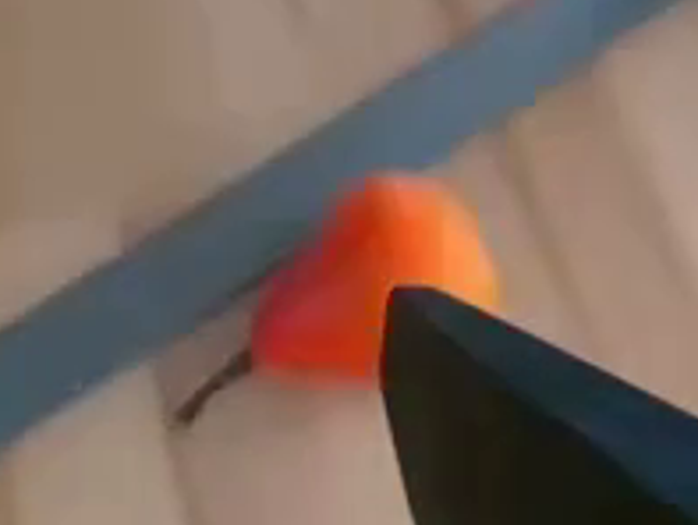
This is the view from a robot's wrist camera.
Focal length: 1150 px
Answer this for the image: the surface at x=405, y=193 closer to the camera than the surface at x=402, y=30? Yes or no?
yes
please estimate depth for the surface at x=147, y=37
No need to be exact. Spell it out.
eight inches
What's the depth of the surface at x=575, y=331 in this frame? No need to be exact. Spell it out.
eight inches
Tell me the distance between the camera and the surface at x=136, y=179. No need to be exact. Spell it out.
seven inches
